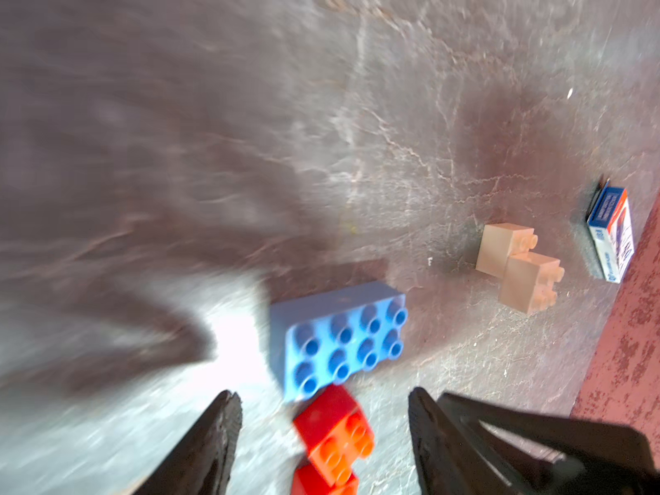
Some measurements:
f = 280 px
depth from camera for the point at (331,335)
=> ~113 mm
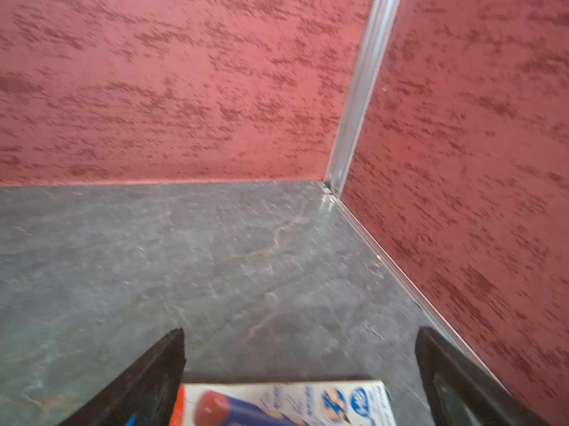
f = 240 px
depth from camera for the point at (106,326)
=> ~231 mm
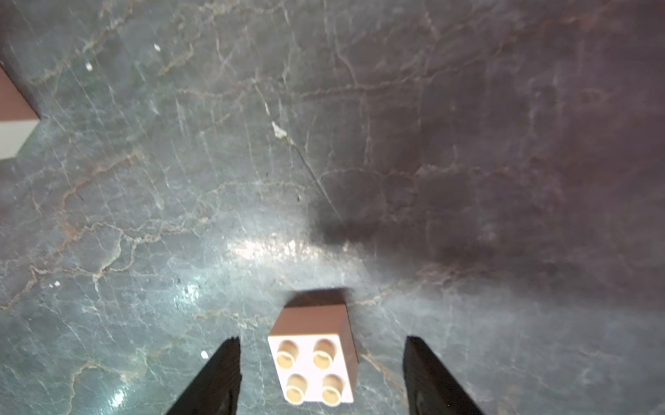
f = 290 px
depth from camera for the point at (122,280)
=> ~162 mm
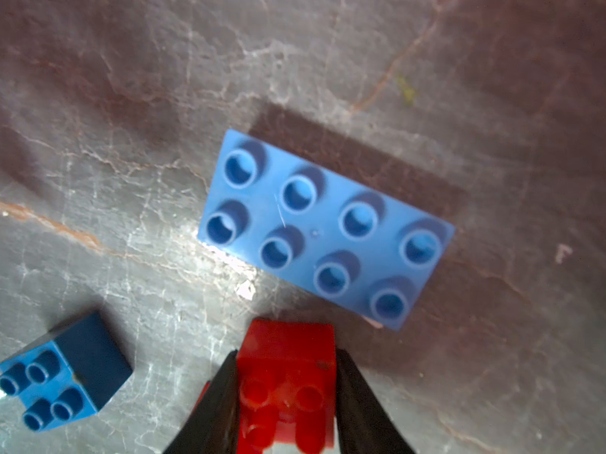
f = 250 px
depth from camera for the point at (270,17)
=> ~75 mm
